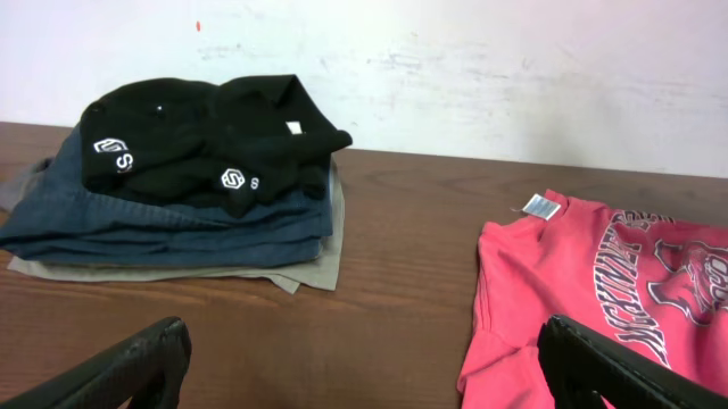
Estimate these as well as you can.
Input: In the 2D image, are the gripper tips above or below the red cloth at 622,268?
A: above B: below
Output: B
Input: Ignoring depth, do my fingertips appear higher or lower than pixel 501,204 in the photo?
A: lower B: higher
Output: A
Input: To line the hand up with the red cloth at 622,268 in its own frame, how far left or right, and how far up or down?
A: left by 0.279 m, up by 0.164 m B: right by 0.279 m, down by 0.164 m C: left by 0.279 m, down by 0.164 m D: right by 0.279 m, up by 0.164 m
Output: B
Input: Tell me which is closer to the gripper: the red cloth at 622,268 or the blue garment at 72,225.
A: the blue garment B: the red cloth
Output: A
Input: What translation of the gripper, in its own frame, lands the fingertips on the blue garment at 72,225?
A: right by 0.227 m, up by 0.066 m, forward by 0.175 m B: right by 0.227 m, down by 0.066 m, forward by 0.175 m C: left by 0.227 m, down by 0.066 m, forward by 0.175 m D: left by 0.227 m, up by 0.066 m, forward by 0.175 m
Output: C
